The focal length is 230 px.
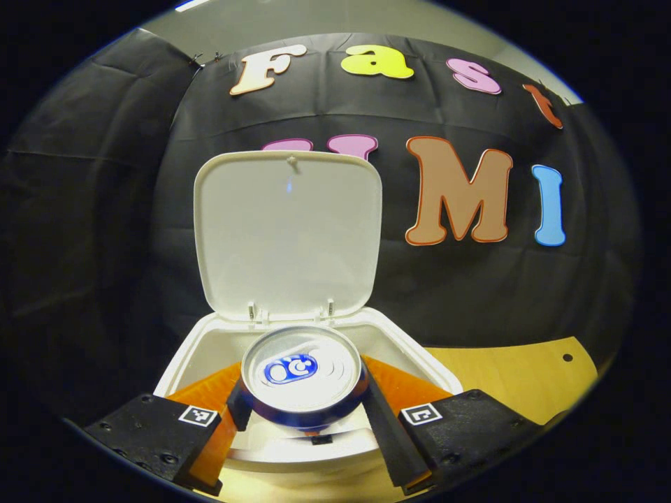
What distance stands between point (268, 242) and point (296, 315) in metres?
0.106

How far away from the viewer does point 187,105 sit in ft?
1.702

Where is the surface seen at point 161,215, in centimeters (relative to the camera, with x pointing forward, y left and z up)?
(57.6, 58.9, 14.5)

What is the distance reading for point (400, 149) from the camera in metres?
0.480

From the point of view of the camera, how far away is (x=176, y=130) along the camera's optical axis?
53.2cm

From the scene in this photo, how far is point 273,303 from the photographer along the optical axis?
0.797 ft

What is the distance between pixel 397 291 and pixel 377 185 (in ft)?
1.347

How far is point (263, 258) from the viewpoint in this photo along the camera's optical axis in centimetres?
22.6

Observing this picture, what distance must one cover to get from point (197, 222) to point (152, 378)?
866 mm

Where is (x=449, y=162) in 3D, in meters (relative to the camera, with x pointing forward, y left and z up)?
(0.455, -0.288, 0.247)

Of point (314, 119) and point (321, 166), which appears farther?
point (314, 119)

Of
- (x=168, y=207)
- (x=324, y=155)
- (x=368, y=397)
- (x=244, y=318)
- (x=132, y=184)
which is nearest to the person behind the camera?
(x=368, y=397)

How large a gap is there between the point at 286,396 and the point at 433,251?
1.727 ft

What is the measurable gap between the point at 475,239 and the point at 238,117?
79.9cm

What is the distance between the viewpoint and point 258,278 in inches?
9.07

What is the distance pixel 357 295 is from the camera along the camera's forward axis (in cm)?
26.5

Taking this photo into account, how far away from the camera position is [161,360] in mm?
571

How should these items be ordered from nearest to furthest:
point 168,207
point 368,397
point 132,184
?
point 368,397, point 132,184, point 168,207

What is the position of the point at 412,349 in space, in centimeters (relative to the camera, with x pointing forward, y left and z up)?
(18.8, -7.9, -10.8)

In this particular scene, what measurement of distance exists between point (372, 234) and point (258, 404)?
0.212m

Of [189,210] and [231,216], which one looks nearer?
[231,216]

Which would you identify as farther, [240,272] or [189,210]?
[189,210]

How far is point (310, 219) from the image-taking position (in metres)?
0.225
